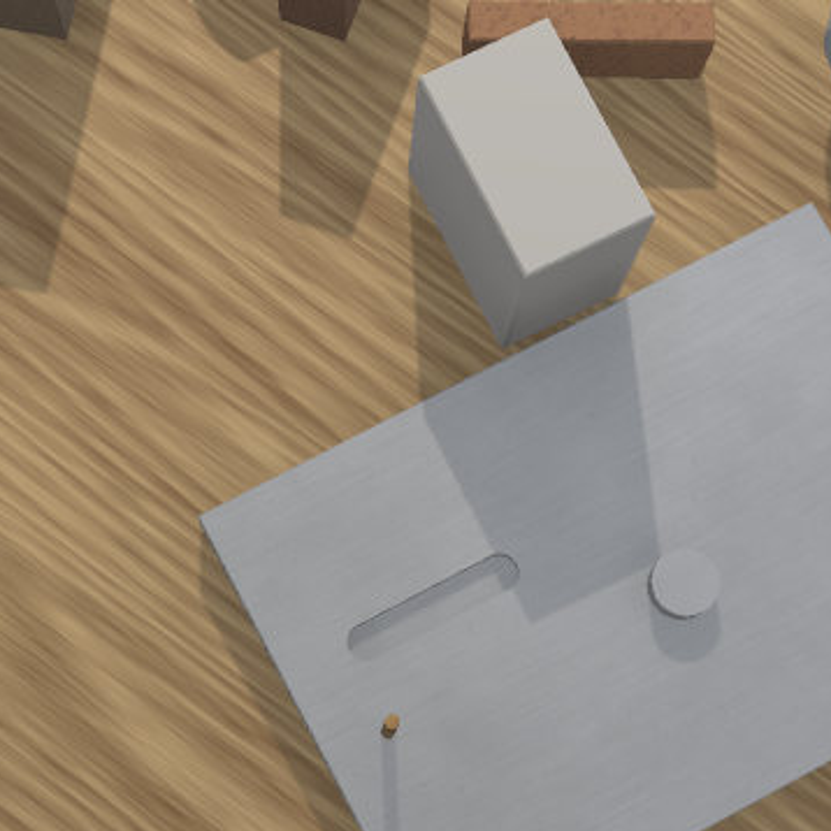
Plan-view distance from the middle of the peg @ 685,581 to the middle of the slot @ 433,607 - 75 mm
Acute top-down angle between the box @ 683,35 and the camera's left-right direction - 0 deg
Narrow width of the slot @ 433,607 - 12 mm
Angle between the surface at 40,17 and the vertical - 0 deg
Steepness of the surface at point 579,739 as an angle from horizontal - 0 deg
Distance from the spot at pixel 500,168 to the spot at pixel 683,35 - 98 mm
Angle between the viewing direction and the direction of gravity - 15 deg
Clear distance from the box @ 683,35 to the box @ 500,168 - 13 mm
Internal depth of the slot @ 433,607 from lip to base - 3 mm
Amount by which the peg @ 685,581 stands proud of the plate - 8 mm
